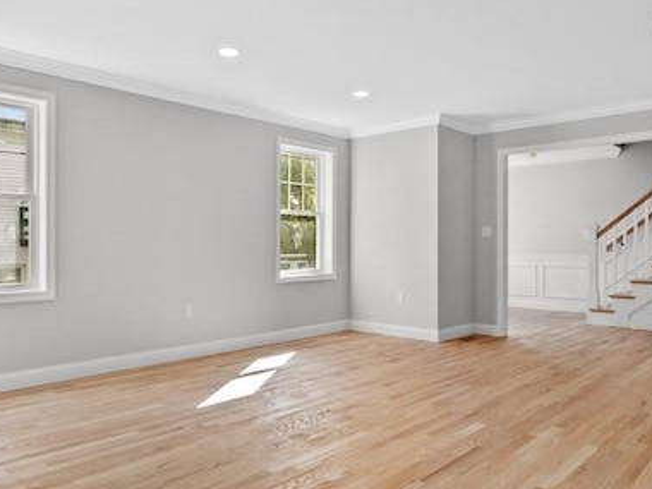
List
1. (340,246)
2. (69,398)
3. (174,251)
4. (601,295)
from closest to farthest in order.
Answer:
1. (69,398)
2. (174,251)
3. (340,246)
4. (601,295)

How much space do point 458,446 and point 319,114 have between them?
13.4ft

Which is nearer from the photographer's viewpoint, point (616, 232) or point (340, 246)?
point (340, 246)

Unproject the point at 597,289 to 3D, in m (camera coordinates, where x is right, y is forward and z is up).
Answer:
(3.82, 8.25, -0.62)

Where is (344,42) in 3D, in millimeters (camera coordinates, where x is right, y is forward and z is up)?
(124, 4019, 1434)

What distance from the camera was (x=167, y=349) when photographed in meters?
5.25

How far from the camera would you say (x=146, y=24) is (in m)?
3.65

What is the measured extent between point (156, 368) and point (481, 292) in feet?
13.1

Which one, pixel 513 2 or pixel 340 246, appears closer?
pixel 513 2

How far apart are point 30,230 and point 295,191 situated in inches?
122

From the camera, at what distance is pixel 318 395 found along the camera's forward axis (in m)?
4.17

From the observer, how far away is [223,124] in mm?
5738

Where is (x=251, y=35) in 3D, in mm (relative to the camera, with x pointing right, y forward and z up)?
(-513, 3851, 1430)

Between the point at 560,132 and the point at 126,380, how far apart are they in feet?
16.8

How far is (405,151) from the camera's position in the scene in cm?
672

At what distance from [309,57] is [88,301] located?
2.67 m

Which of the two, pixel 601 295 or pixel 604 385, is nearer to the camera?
pixel 604 385

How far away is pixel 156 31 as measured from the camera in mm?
3775

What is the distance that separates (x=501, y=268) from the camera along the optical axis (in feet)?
22.7

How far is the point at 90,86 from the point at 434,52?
2.82 meters

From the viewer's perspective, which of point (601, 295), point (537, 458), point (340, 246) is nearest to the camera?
point (537, 458)

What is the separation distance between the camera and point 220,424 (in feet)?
11.4

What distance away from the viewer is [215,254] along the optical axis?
566cm
